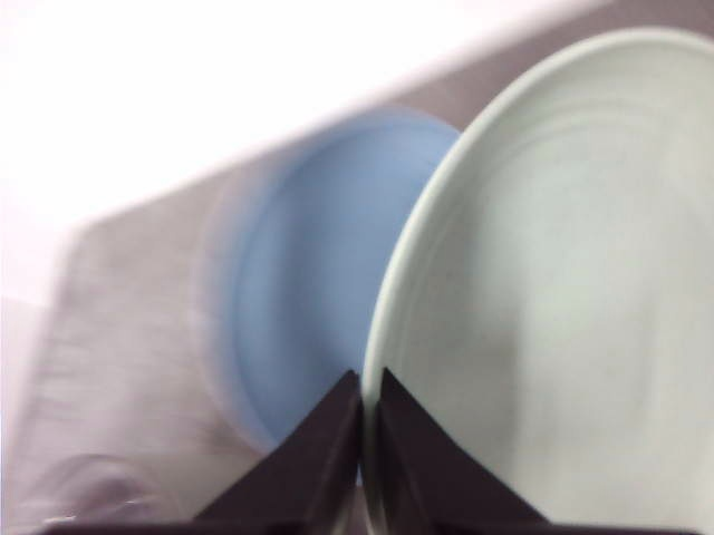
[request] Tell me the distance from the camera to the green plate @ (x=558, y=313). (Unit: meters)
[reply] approximately 0.166 metres
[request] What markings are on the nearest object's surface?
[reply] Faint curved rings
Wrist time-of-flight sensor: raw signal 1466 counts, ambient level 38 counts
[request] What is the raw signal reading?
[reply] The raw signal reading is 1466 counts.
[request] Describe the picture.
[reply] Dark gripper fingers hold the rim of a pale green plate, with a blurry blue dish on a greyish surface behind it.
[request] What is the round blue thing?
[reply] A plate or shallow bowl
